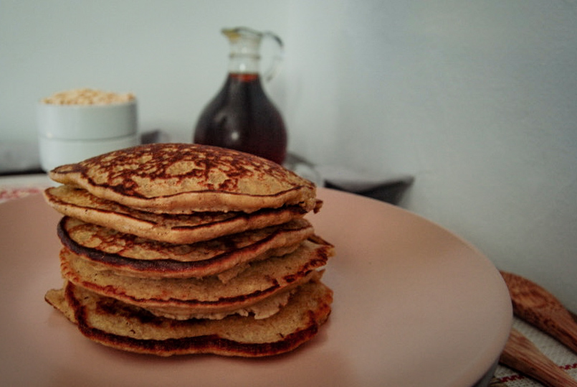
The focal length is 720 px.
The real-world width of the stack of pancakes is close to 106 millimeters.
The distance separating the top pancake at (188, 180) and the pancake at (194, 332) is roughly 57 millimeters.
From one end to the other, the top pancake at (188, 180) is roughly 101 millimeters.
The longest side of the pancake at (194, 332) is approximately 102 millimeters.
